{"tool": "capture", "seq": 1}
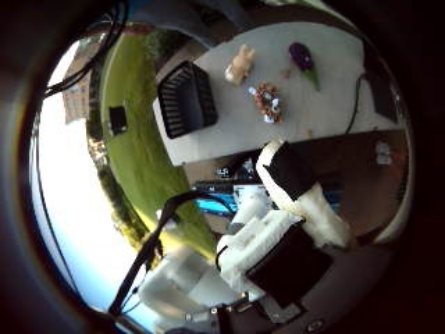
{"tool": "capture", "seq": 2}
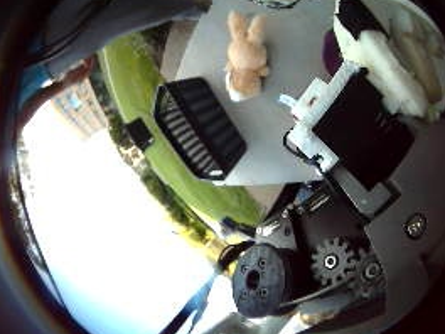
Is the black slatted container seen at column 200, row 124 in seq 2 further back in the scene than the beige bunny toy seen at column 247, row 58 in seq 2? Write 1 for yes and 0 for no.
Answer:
1
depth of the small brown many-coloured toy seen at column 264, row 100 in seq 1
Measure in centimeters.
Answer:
34.1 cm.
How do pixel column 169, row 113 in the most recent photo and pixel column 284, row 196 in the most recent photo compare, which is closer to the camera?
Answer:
Pixel column 284, row 196 in the most recent photo.
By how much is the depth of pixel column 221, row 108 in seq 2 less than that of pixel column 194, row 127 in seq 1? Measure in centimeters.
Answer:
22.5 cm.
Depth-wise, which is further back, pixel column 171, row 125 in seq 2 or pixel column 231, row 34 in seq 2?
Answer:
Pixel column 171, row 125 in seq 2.
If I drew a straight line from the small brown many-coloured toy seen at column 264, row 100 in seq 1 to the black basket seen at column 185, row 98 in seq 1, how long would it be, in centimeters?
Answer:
47.9 cm.
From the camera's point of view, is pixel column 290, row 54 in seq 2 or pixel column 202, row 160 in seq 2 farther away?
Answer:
Pixel column 202, row 160 in seq 2.
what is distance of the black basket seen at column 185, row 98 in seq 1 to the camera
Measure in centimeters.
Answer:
56.7 cm.
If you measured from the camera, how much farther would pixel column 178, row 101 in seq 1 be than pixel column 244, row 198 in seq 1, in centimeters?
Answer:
24.4 cm.
